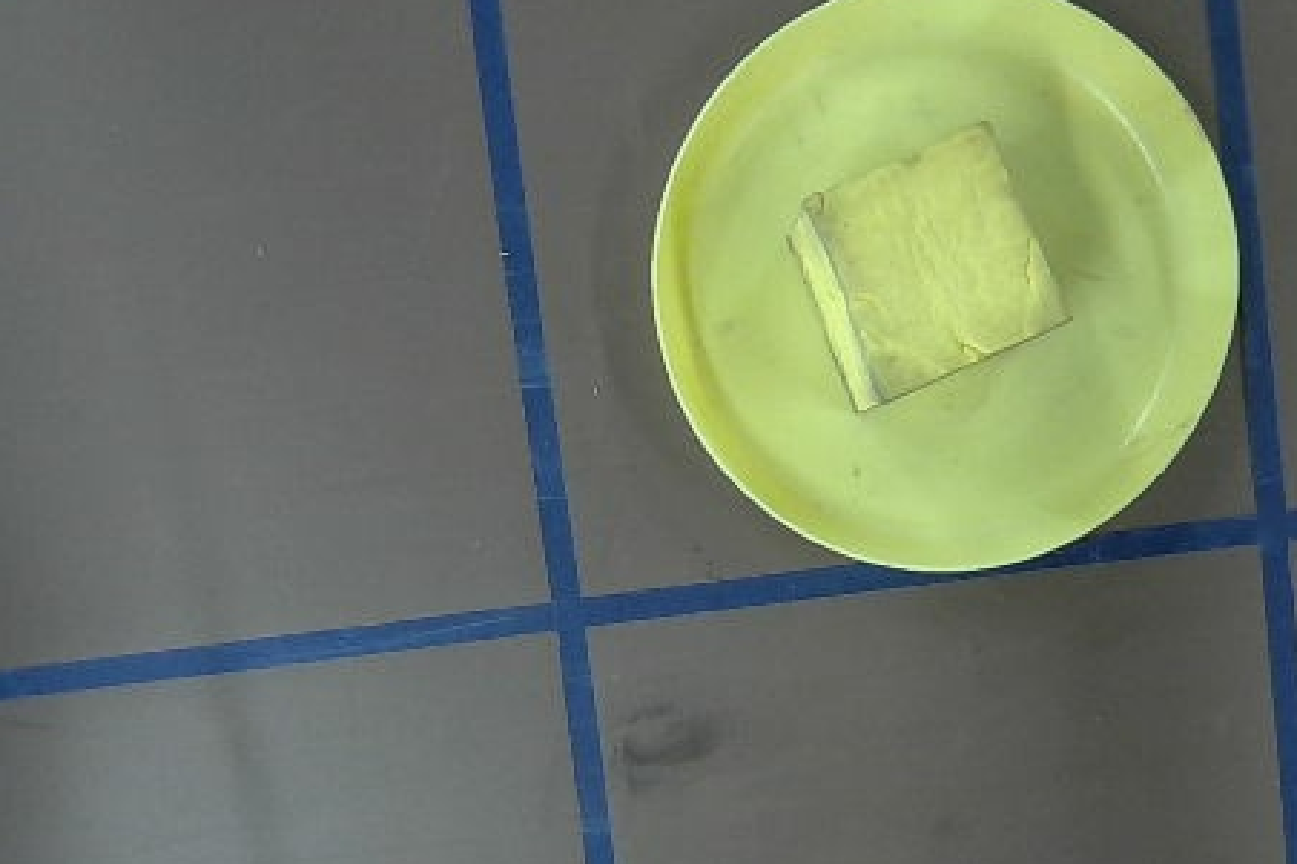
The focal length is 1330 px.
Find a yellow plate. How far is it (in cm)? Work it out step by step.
Location: (997, 463)
Edges: (652, 274), (1235, 274)
Size in the image = 1235 − 652 = 583 px
Actual size ≈ 18.6 cm
Distance = focal length × actual size / size in the image = 1330 × 18.6 / 583 = 42.4 cm
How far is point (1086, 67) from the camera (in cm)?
42.2
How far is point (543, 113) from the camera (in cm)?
43.1
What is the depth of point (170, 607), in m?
0.445
